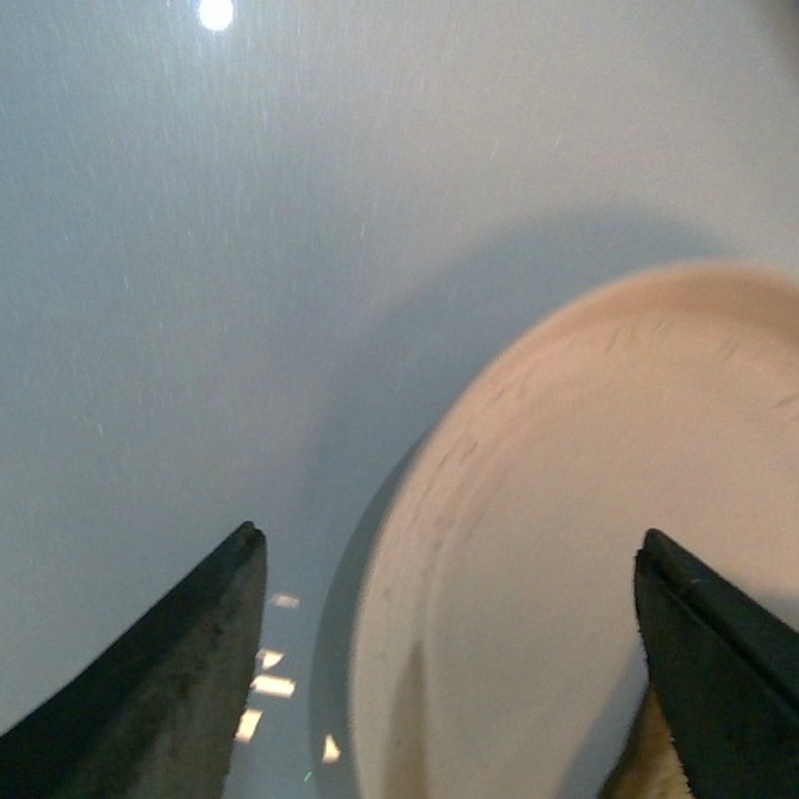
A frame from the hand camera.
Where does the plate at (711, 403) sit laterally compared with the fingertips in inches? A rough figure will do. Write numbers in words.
right four inches
